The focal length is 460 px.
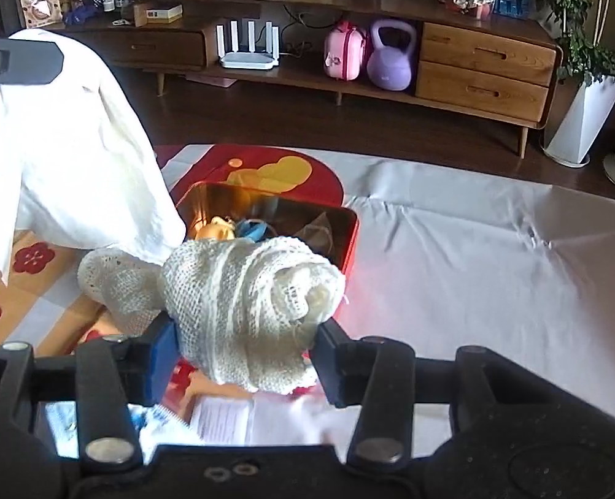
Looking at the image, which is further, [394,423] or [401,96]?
[401,96]

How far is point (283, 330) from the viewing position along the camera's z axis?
12.5cm

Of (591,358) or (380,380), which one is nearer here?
(380,380)

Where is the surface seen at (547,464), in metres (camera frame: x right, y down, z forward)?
(0.034, 0.030, 0.053)

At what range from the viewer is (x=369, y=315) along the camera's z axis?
0.430 metres

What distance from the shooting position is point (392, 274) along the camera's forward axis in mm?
471

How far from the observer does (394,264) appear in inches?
19.04

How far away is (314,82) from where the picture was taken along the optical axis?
5.474 ft

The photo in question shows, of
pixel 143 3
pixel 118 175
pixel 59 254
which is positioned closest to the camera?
pixel 118 175

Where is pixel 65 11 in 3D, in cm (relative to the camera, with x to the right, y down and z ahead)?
(-120.5, -120.3, 185.2)

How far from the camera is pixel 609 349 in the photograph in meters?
0.387

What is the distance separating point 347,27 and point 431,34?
32.4cm

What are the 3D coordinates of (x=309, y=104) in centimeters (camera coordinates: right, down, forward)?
(1.6, -59.5, 182.1)

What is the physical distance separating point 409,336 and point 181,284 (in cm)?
32.3

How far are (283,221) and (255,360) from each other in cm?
36.3

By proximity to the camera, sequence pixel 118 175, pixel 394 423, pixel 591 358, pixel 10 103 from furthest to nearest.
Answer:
pixel 591 358 → pixel 118 175 → pixel 10 103 → pixel 394 423

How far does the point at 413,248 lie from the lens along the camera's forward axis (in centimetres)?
50.2

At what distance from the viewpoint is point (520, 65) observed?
4.534ft

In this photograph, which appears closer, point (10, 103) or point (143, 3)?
point (10, 103)

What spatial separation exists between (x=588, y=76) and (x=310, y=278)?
1645 millimetres

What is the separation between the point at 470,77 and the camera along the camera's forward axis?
147.0cm

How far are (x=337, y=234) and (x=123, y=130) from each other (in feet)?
0.970

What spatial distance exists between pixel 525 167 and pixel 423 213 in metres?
1.258
